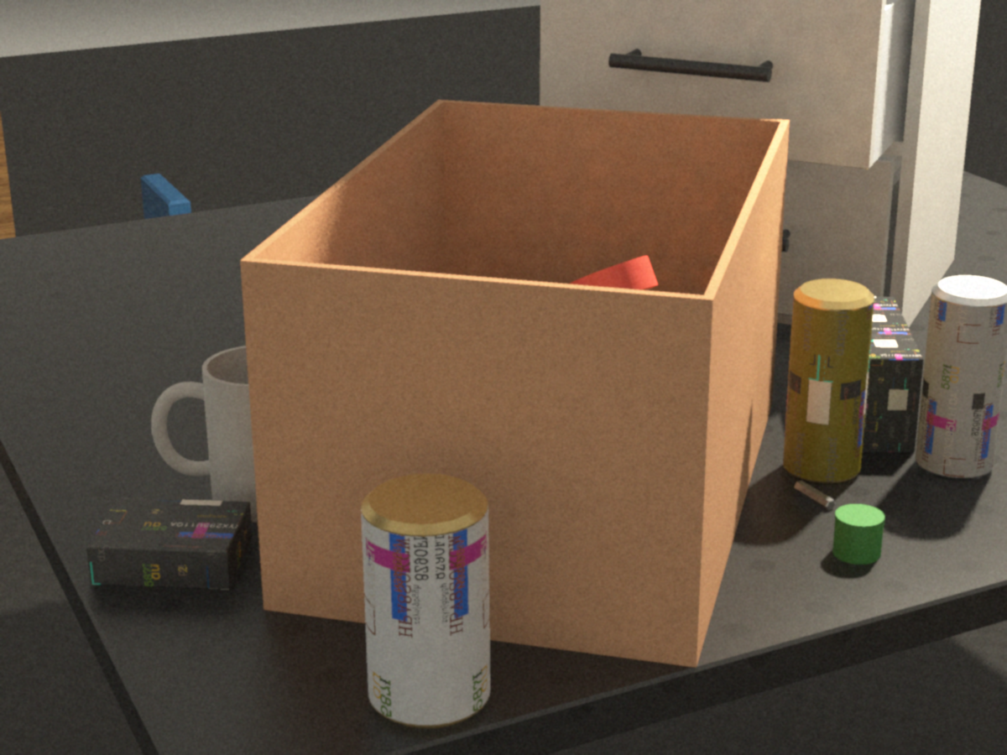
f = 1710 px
Can you measure the surface at [866, 543] to the surface at [670, 665]? Answer: Somewhere around 0.2m.
What depth does the camera see the can at [426, 599] at? Answer: The depth is 0.9m.
What is the depth value of the surface at [866, 543]? Answer: The camera is 1.1m from the surface at [866, 543].
Say which is more distant from the camera: the surface at [670, 665] or the surface at [42, 141]. Answer: The surface at [42, 141] is the farther one.
Which has more distance from the camera: the surface at [905, 304] or the surface at [2, 626]? Answer: Looks like the surface at [2, 626].
Measure how far the can at [426, 599] and the surface at [42, 141] are from each other. Answer: 3.7m
Estimate how far the surface at [2, 626] lies from the surface at [905, 304] in the physical scene. Answer: It's about 1.3m.
Quick one: depth of the surface at [289, 489]? Answer: Somewhere near 1.0m.
